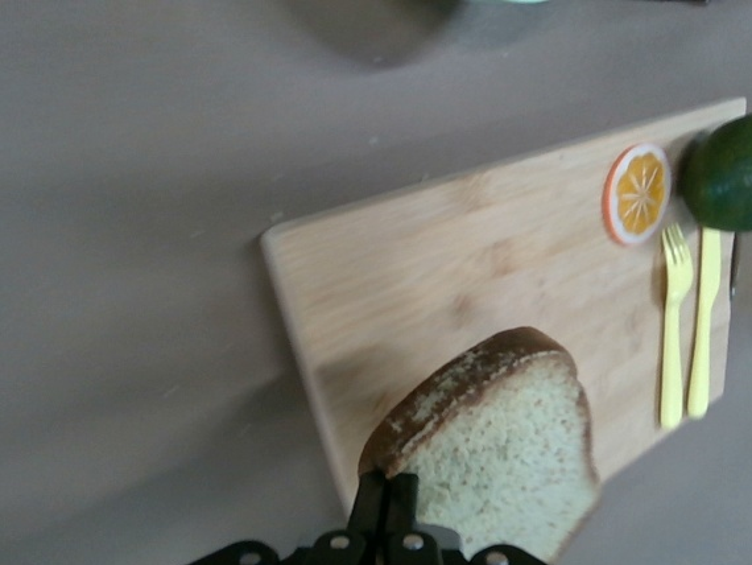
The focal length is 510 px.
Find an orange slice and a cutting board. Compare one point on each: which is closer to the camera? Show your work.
Orange slice: at (637, 188), depth ≈ 29.6 cm
Cutting board: at (391, 283), depth ≈ 23.1 cm
Depths: 23.1 < 29.6
Answer: cutting board
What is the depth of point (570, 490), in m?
0.200
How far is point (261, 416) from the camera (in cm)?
23.0
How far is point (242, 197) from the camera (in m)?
0.202
